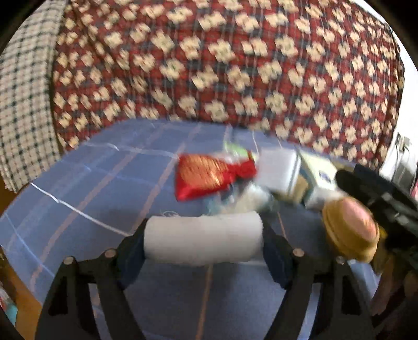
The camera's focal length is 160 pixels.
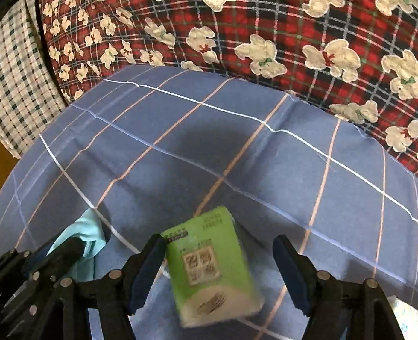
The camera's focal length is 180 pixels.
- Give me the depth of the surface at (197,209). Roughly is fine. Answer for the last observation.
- 145 millimeters
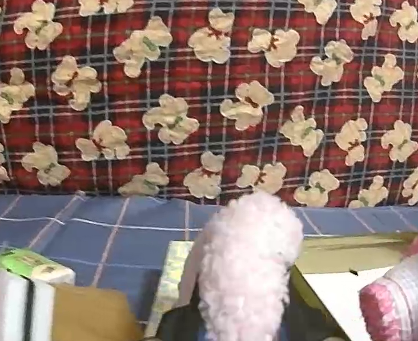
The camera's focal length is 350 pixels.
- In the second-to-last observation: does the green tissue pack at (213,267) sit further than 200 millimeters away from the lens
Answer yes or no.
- no
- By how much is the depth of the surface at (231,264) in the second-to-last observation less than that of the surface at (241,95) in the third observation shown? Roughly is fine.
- 399 millimeters
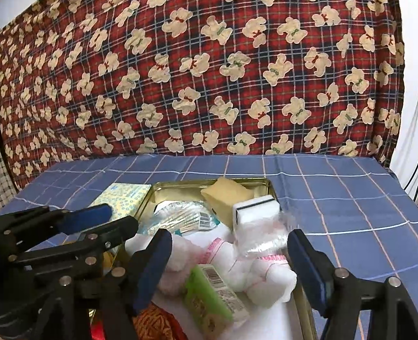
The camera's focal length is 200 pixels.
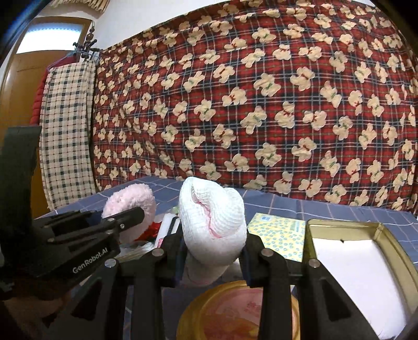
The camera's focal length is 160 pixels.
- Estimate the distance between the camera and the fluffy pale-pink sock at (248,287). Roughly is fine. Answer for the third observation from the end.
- 88 millimeters
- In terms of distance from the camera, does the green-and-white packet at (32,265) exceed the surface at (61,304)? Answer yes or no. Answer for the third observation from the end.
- yes
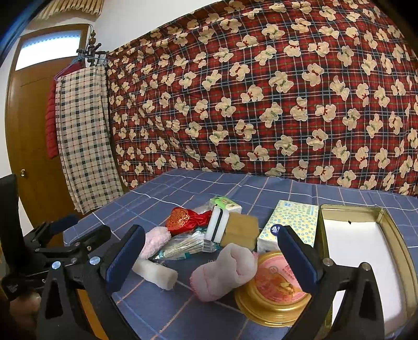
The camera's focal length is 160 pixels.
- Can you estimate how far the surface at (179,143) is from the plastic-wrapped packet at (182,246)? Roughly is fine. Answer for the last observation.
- 513 millimeters
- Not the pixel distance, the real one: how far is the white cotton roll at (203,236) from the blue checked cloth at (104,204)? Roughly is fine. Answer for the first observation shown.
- 166 millimeters
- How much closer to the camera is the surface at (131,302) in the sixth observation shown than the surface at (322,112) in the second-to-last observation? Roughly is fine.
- 168 millimeters
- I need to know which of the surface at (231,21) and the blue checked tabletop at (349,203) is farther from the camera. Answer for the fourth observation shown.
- the surface at (231,21)
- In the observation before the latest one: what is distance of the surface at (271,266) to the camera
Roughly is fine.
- 66 millimeters
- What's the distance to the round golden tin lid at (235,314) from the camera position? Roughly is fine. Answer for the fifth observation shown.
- 96 millimeters
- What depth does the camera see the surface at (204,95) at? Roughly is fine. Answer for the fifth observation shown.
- 465 millimeters
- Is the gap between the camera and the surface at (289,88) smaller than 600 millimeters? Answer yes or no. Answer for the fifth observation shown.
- yes
